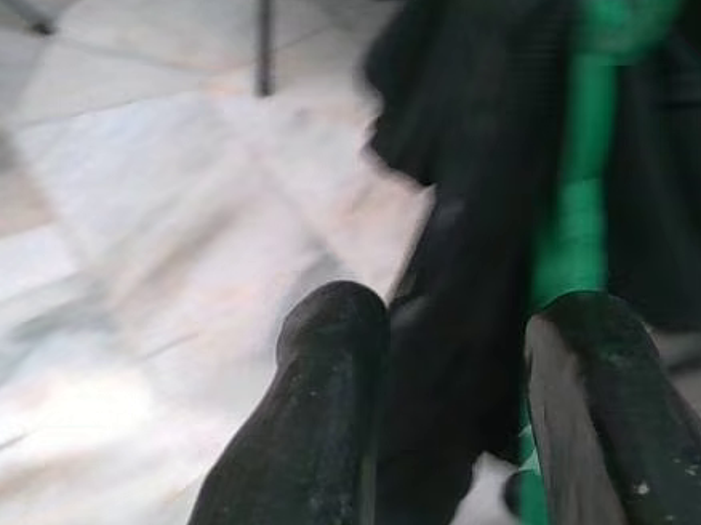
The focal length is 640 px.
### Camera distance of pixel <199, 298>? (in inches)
36.2 inches

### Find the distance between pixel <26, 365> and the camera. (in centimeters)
87.0 centimeters

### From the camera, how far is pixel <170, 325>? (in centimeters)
89.8 centimeters

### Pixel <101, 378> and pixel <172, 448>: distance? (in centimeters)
14.0 centimeters

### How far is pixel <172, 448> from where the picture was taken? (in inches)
31.8 inches

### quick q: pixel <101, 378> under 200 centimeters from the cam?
yep

